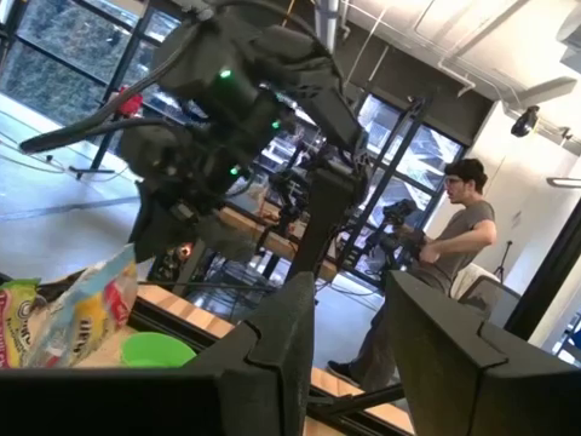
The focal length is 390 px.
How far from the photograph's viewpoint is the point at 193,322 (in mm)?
793

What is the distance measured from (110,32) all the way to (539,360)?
5329mm

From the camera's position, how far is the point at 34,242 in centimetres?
256.2

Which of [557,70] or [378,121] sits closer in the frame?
[557,70]

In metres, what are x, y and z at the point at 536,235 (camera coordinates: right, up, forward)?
(2.645, -0.187, 3.993)

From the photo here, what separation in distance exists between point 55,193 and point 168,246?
3547 mm

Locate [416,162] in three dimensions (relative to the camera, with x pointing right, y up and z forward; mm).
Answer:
(1513, 657, 4576)

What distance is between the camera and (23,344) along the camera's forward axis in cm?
46.0

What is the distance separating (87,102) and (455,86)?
4.232 m

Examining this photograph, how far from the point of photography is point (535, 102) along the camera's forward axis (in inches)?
150.06

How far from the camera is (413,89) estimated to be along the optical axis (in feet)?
14.728

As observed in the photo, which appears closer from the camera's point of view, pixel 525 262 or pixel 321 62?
pixel 321 62

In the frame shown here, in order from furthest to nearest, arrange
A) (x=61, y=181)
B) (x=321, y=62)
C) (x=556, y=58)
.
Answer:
(x=61, y=181) → (x=556, y=58) → (x=321, y=62)

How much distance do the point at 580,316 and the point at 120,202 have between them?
4516 mm

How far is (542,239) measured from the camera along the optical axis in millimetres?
3968

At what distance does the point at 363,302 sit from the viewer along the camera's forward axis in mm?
4067

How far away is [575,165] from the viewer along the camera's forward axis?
3.710 meters
